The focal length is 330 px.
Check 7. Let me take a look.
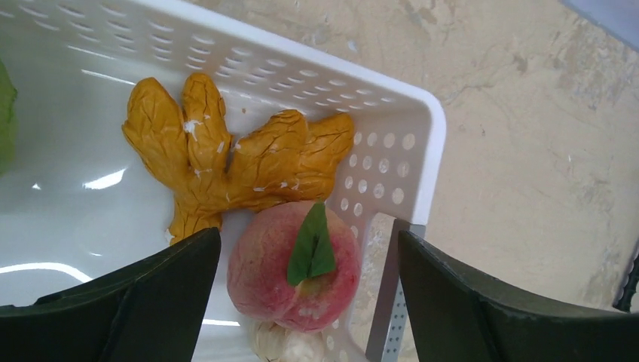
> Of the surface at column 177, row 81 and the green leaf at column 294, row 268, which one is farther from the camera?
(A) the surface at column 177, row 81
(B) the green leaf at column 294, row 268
A
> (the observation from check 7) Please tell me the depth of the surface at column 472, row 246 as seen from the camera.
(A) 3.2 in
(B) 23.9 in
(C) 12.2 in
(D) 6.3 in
C
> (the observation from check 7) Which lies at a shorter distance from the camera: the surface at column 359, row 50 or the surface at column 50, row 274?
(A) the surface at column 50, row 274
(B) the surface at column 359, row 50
A
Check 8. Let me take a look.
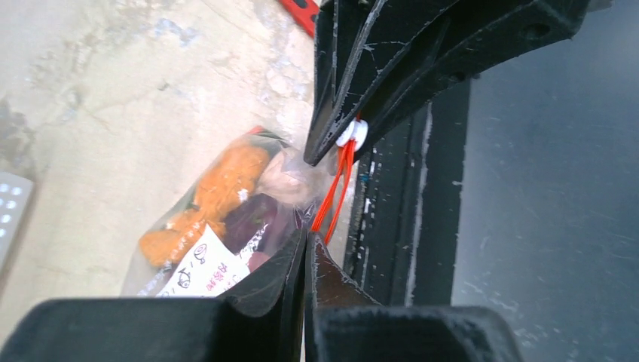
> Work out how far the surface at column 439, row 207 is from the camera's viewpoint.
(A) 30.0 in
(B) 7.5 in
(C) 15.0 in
C
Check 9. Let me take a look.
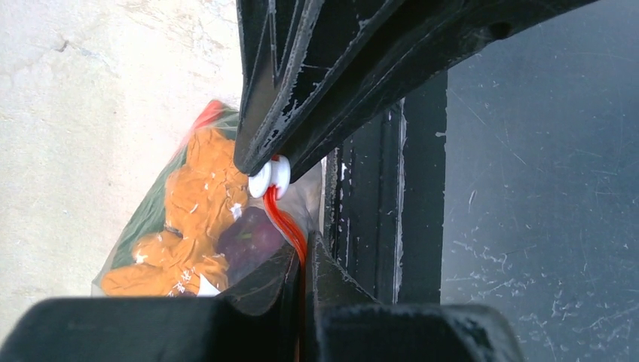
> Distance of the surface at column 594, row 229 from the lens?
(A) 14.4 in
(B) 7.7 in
A
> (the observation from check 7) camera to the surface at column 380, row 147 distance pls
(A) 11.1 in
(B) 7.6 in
B
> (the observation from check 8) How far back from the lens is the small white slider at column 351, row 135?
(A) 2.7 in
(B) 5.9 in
B
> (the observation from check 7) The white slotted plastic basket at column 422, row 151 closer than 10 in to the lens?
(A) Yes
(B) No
A
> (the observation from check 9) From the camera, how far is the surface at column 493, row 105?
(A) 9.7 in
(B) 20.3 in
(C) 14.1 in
C
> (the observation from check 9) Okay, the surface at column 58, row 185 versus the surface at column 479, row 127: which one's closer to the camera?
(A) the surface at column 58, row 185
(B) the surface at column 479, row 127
A
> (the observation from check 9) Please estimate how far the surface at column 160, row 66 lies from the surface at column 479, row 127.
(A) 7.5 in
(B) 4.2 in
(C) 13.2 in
C
